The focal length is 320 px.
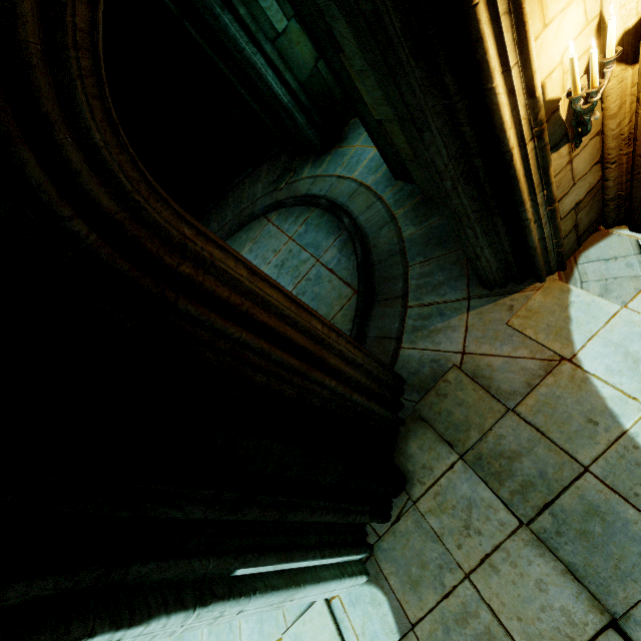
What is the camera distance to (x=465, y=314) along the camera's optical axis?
4.51 metres

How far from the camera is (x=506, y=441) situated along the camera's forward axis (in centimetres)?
356

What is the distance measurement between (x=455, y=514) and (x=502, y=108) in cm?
388

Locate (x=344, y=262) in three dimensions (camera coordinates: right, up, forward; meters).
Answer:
(0.49, 1.20, 6.70)

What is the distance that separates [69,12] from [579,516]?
4955 millimetres

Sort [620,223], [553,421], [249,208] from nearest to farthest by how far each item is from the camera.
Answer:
[553,421] → [620,223] → [249,208]

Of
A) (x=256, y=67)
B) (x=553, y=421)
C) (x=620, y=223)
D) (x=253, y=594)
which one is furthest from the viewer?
(x=256, y=67)

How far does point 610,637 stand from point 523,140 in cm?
406

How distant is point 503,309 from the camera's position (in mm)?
4223

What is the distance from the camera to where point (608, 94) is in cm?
268

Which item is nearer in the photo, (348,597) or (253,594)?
(253,594)

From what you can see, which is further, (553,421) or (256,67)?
(256,67)

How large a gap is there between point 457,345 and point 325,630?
3.82 meters

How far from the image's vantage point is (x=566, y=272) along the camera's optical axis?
3.96m

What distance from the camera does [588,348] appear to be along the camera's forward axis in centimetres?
347

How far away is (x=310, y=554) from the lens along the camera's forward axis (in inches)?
120

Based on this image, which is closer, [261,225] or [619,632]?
[619,632]

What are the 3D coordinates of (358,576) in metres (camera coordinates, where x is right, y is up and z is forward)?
(0.43, -2.90, 3.63)

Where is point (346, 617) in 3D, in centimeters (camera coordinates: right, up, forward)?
(30, -347, 375)

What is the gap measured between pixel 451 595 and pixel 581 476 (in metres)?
1.75

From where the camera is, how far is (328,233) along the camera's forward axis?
7.52m

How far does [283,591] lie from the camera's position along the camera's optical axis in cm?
279

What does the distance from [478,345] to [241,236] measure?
825 centimetres
